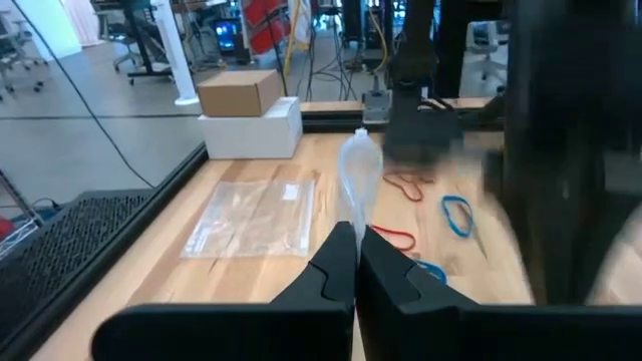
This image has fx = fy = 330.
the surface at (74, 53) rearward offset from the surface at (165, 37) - 114 centimetres
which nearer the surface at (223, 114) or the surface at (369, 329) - the surface at (369, 329)
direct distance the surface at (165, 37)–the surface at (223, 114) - 305 centimetres
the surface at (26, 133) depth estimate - 308 centimetres
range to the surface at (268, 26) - 345 centimetres
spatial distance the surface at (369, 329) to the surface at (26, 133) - 418 centimetres
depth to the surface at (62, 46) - 397 centimetres
